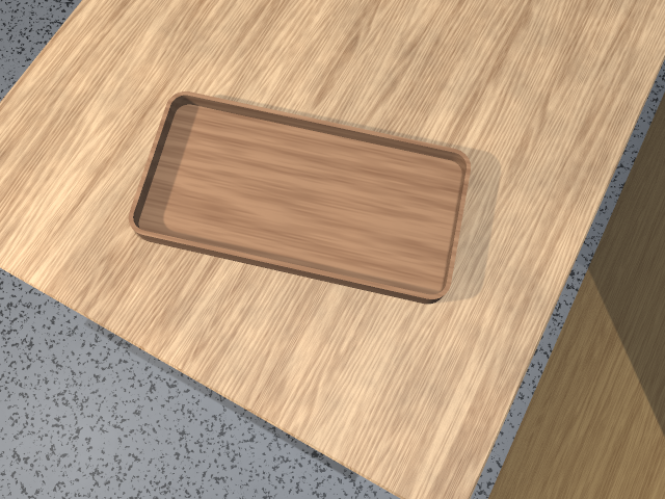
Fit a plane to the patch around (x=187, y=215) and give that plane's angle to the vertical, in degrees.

90

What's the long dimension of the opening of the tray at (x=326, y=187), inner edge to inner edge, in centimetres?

25.9

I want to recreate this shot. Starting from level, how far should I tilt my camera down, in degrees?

74

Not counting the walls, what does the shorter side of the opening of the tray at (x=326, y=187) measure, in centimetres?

12.6

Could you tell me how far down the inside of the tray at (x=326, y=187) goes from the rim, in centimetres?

1.6

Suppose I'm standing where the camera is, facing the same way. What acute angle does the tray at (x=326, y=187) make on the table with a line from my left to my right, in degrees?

13

